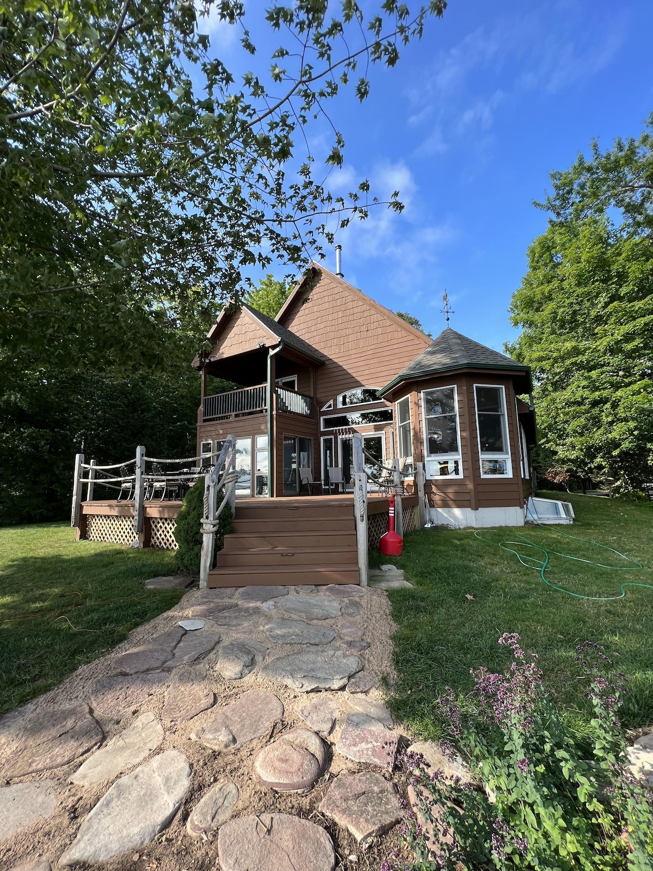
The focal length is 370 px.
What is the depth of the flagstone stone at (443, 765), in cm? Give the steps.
Endpoints: (408, 747), (472, 780)
Actual size ≈ 35.3 cm
Size in pixels = √((472 - 408)² + (780 - 747)²) = 72 px
Distance = focal length · actual size / size in pixels = 370 · 35.3 / 72 = 181.4 cm
